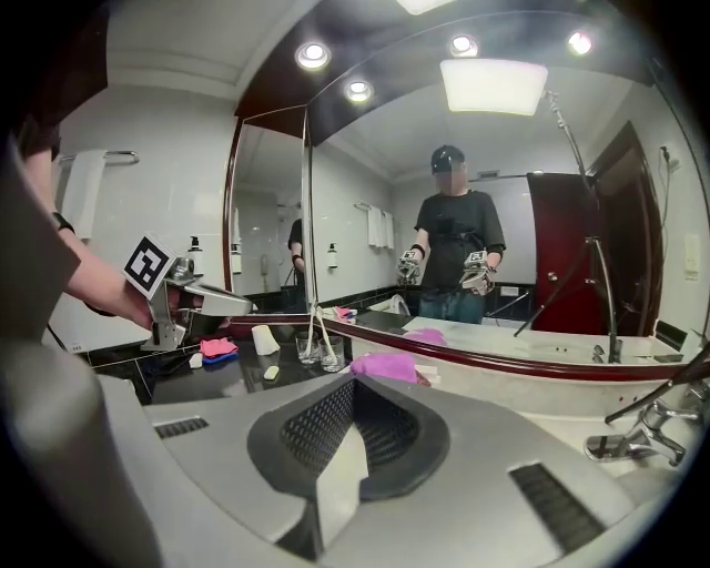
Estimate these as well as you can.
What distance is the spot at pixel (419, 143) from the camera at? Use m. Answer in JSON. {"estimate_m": 1.134}
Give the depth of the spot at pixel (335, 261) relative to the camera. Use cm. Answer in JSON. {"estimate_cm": 108.8}
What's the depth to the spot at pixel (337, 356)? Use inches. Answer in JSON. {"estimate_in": 19.4}
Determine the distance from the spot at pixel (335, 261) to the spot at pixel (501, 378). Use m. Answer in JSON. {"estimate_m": 1.012}
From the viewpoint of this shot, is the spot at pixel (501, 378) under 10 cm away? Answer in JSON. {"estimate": false}
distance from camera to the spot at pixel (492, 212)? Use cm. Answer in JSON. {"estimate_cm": 76.8}
